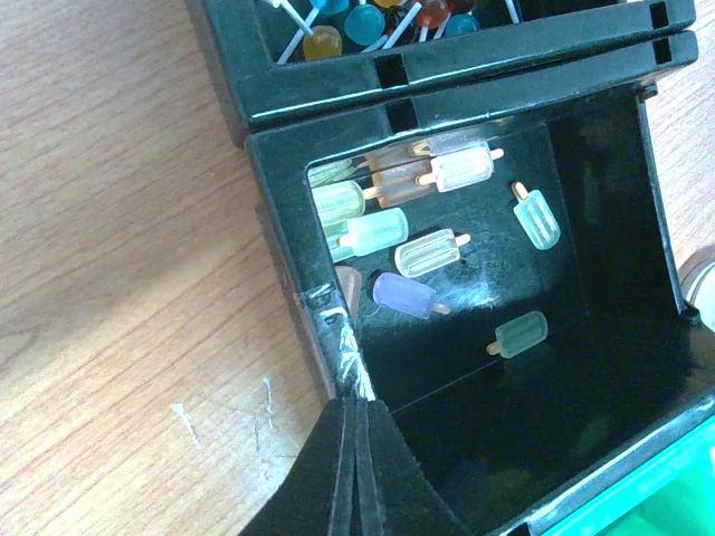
**Is pixel (78, 505) set back farther from the camera than pixel (446, 113)?
[A] Yes
[B] No**
A

**Depth comparison between pixel (524, 412) and pixel (573, 166): which is farther?
[A] pixel (524, 412)
[B] pixel (573, 166)**
B

**Between pixel (354, 113) and pixel (32, 499), which is at greater depth?
[A] pixel (354, 113)
[B] pixel (32, 499)**
B

**Guess how far pixel (496, 409) is from the lens.
[A] 16.4 centimeters
[B] 10.3 centimeters**
A

